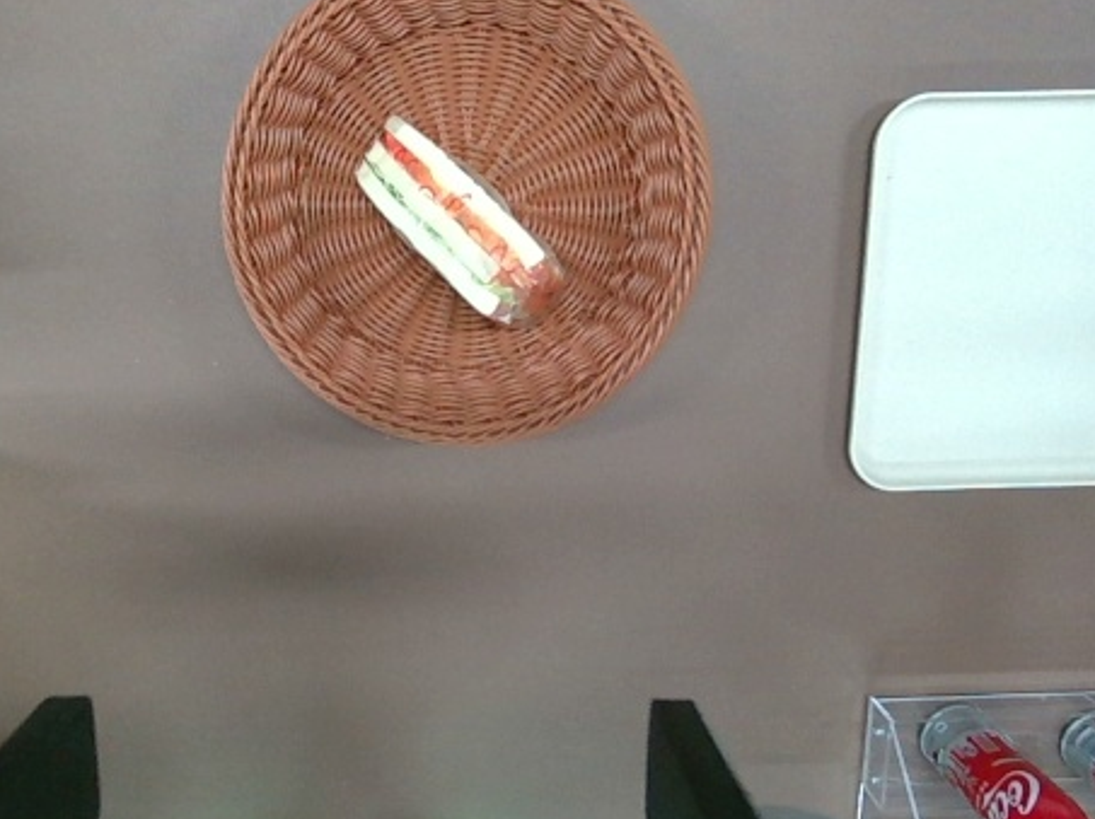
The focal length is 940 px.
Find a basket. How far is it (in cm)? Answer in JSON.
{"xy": [303, 303], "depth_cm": 60.6}
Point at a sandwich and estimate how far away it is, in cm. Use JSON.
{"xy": [458, 221], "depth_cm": 52.2}
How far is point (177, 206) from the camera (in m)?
0.617
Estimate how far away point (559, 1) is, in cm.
53.8
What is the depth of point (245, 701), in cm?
70.8
